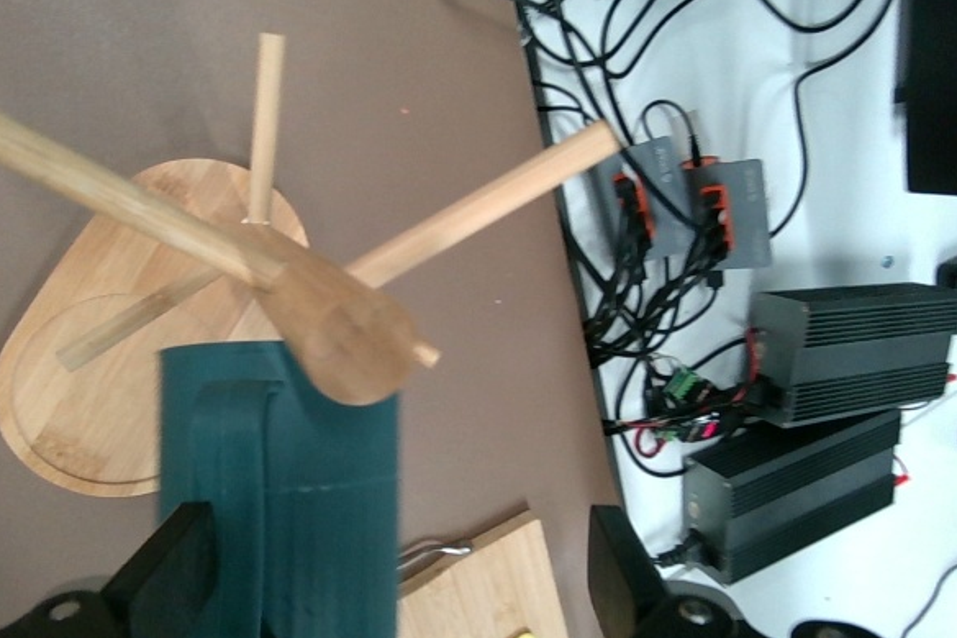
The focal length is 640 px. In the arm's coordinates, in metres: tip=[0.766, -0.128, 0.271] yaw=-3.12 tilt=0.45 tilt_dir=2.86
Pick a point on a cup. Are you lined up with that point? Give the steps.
Cup: pixel (299, 525)
Going straight down, the gripper lands at: (394, 533)
Gap right in the picture ~ -0.026 m
Gap up in the picture ~ 0.012 m
Picture right, in the arm's axes = (cos(yaw), sin(yaw)) = (cos(-3.12), sin(-3.12)) = (-1.000, -0.022)
Picture up, in the arm's axes = (-sin(yaw), cos(yaw)) = (0.022, -1.000)
Move = gap right * picture right + gap up * picture up = -0.026 * (-1.000, -0.022) + 0.012 * (0.022, -1.000) = (0.026, -0.011) m
New position = tip + move = (0.766, -0.128) + (0.026, -0.011) = (0.792, -0.139) m
Distance to move = sqrt(0.026**2 + (-0.011)**2) = 0.028 m
Lined up (within 0.02 m)? 0.028 >= 0.02, so no
